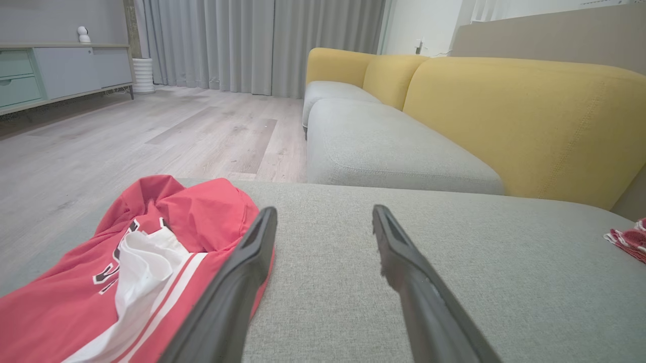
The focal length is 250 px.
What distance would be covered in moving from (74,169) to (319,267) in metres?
1.454

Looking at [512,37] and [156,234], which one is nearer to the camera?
[156,234]

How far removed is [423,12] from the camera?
2.060 meters

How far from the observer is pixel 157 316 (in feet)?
0.615

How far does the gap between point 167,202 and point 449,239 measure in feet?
1.164

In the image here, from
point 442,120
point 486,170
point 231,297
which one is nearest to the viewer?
point 231,297

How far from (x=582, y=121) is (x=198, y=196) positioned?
0.869 meters

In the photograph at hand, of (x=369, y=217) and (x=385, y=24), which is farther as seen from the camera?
(x=385, y=24)

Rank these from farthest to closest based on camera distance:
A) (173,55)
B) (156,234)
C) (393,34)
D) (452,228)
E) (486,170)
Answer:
(173,55)
(393,34)
(486,170)
(452,228)
(156,234)

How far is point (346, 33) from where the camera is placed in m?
3.254

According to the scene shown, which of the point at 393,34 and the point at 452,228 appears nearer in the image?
the point at 452,228

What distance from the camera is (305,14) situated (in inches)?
122.80

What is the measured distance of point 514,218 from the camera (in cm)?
41.8

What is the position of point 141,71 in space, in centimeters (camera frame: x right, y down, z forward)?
(-196.8, -130.9, 259.0)

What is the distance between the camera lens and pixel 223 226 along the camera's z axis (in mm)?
271

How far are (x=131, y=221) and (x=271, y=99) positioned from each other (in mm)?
3332

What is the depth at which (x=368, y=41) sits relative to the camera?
10.888 feet

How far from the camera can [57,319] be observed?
0.181 metres

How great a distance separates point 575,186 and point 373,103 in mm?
1117

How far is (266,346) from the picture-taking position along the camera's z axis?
0.640 ft

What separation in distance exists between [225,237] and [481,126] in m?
0.991

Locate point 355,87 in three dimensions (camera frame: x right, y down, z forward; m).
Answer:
(0.317, -1.019, 2.394)

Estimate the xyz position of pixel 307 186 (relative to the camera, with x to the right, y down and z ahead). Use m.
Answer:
(-0.029, -0.012, 0.462)
